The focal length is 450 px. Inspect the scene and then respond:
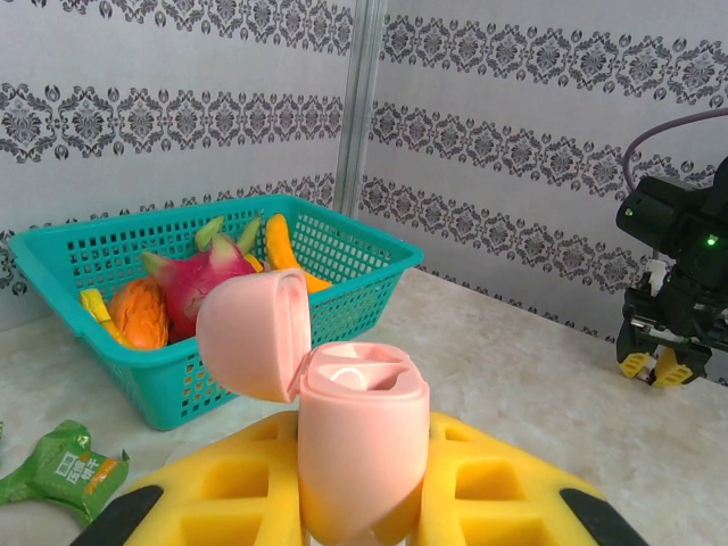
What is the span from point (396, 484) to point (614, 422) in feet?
1.571

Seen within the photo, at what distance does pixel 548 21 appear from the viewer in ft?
1.980

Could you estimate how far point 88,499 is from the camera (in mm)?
288

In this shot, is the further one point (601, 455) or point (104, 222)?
point (104, 222)

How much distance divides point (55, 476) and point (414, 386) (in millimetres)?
332

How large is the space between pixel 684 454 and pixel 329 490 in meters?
0.496

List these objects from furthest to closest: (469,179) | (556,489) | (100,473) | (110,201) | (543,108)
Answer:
(469,179), (543,108), (110,201), (100,473), (556,489)

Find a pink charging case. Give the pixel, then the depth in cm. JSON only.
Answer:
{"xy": [364, 444], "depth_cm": 6.2}

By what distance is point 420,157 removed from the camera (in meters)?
0.769

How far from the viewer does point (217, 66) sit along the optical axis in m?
0.557

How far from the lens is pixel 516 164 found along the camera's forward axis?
0.682 meters

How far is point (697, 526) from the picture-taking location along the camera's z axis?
0.351 metres

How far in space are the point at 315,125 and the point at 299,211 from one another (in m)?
0.197

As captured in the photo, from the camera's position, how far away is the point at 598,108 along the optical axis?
0.601 metres

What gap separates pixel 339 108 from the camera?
2.566ft

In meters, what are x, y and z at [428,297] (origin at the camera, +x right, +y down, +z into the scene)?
(0.104, 0.030, 0.651)

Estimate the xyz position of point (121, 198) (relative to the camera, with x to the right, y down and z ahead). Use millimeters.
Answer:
(-271, -90, 513)

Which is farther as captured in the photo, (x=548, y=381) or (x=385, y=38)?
(x=385, y=38)
